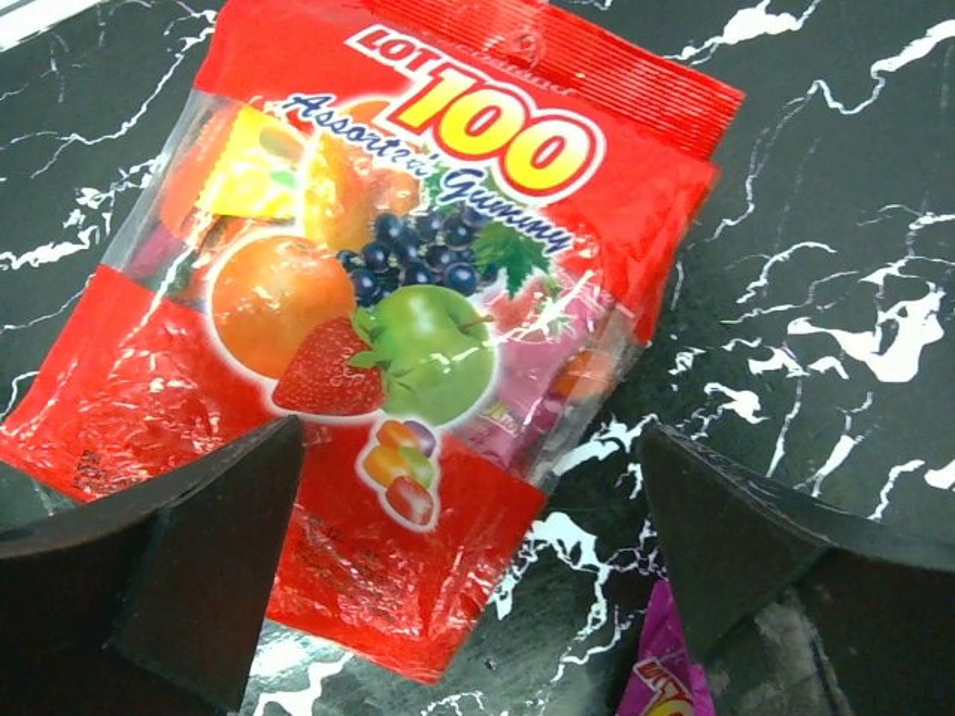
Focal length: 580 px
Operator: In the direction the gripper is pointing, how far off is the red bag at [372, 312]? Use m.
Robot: 0.019 metres
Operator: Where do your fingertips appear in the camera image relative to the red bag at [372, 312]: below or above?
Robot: below
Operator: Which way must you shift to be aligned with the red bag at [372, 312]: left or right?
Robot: left
